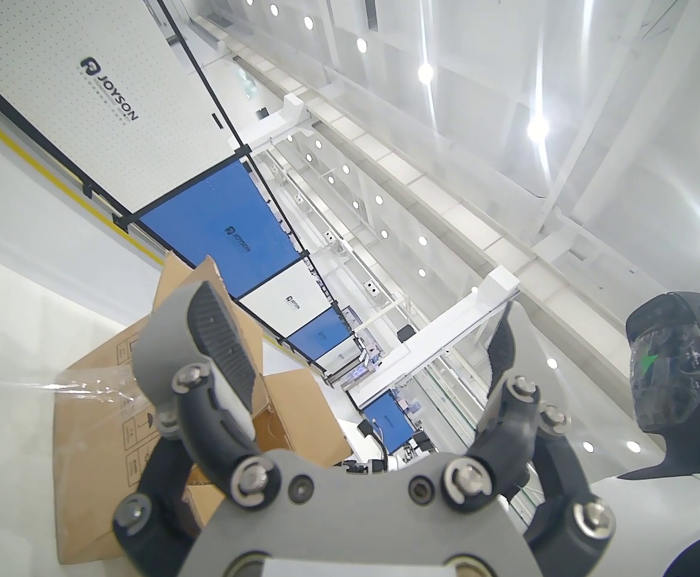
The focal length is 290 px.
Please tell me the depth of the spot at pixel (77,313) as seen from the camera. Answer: 1.6 ft
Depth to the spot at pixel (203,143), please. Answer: 6.9 ft
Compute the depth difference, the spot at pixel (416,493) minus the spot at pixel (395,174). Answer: -22.1 ft
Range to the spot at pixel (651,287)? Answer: 13.8 ft
